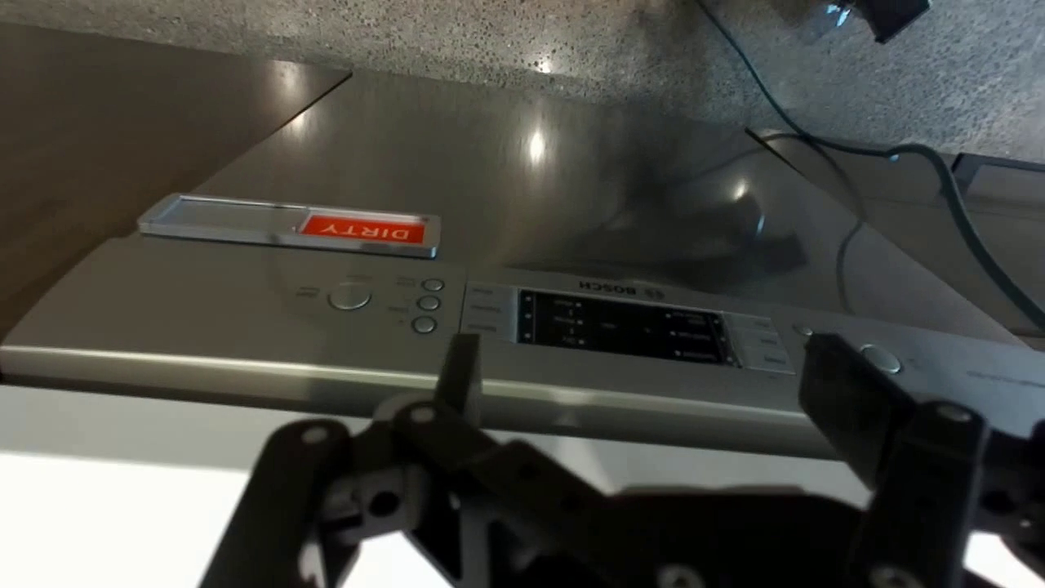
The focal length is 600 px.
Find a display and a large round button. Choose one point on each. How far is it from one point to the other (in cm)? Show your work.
Display: pixel (624, 328), depth ≈ 32.4 cm
Large round button: pixel (349, 297), depth ≈ 31.3 cm
Difference across the image ≈ 14.7 cm
Depth difference = 32.4 - 31.3 = 1.1 cm
Straight-line distance = √(difference across the image² + depth difference²) = √(14.7² + 1.1²) = 14.7 cm
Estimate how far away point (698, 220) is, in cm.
51.9
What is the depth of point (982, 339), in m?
0.40
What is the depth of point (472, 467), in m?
0.09
